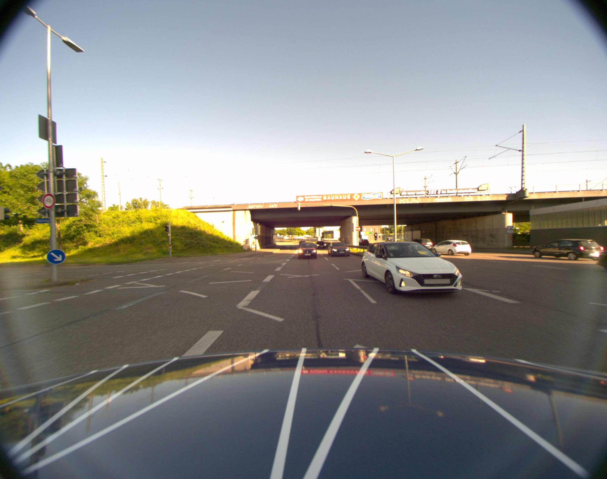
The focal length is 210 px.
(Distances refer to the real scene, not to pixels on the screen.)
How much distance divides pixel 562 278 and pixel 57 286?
19.3m

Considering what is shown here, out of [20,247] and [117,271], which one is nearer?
[117,271]

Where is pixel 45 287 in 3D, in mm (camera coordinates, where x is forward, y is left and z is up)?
(7782, 9476, -1674)

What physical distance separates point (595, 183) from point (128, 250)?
54.9 meters

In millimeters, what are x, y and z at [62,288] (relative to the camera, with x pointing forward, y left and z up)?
(7866, 8925, -1726)

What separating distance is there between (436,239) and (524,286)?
40.5 metres

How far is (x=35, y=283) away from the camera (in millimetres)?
9347

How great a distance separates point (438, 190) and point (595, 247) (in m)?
15.7

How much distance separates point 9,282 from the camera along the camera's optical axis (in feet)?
31.9

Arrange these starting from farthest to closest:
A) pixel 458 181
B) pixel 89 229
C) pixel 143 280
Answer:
pixel 458 181 → pixel 89 229 → pixel 143 280

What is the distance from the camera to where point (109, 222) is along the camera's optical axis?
29.4 metres

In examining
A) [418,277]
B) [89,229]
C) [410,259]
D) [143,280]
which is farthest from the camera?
[89,229]

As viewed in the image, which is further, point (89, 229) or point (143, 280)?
point (89, 229)

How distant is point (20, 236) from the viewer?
29.1 m

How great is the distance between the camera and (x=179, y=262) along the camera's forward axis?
61.7 ft

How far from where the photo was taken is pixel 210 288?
25.2 feet

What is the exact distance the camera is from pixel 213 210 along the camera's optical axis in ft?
106

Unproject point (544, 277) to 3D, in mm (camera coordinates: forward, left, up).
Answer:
(8682, -9771, -1434)

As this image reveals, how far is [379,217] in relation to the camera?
118ft

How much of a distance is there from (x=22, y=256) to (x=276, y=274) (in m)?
32.9

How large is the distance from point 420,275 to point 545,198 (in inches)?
1459

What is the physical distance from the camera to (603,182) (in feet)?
83.9
